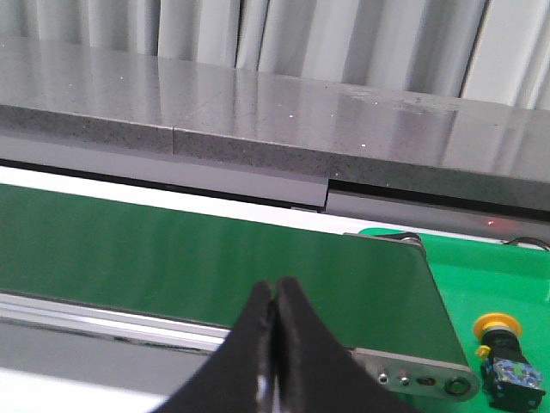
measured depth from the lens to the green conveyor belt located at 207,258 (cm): 35.3
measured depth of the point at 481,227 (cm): 59.3
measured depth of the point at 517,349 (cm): 35.8
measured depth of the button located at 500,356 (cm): 34.5
